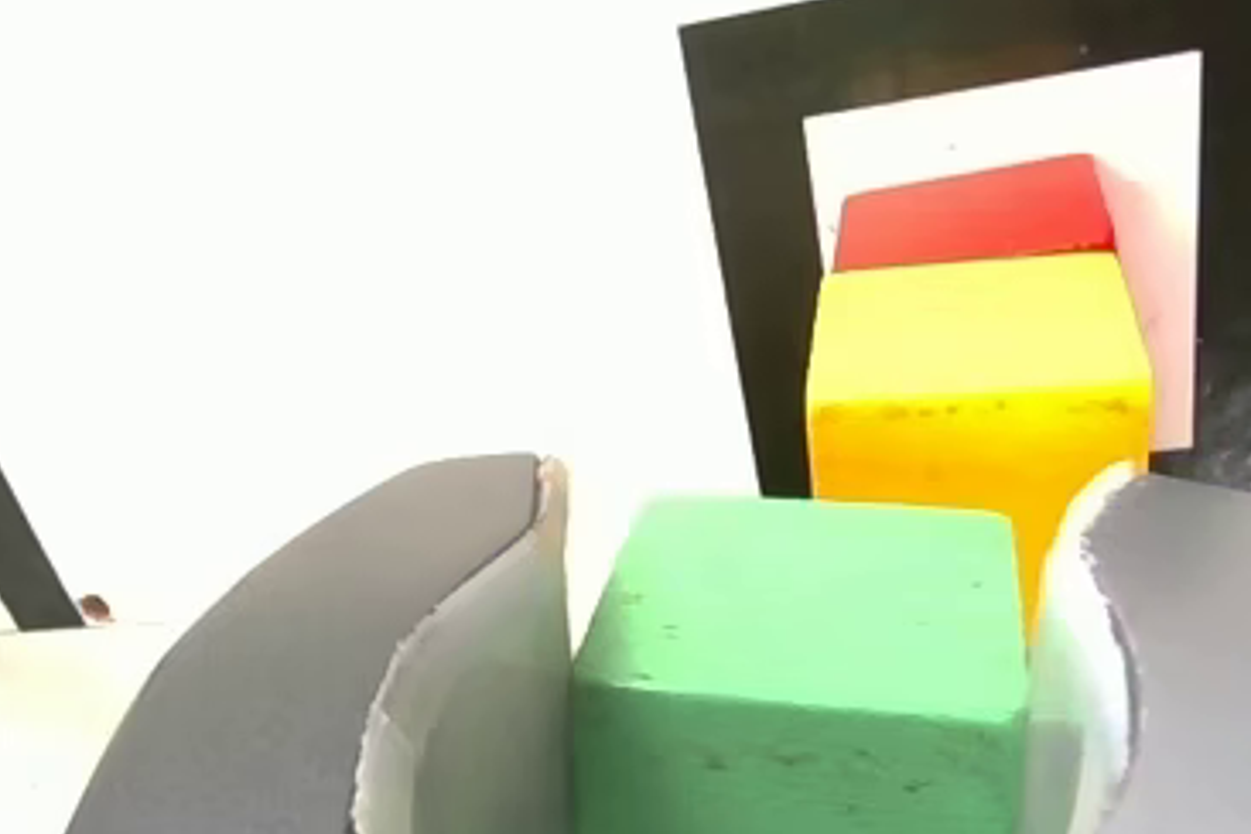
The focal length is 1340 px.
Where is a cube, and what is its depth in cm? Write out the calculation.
Location: (972, 384)
Edge pixels: (808, 435), (1150, 435)
Apparent size = 1150 - 808 = 342 px
Physical size ≈ 4.0 cm
Depth = focal length * physical size / apparent size = 1340 * 4.0 / 342 = 15.7 cm
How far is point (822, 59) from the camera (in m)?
0.217
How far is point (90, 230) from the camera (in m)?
0.263
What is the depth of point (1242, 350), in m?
0.229
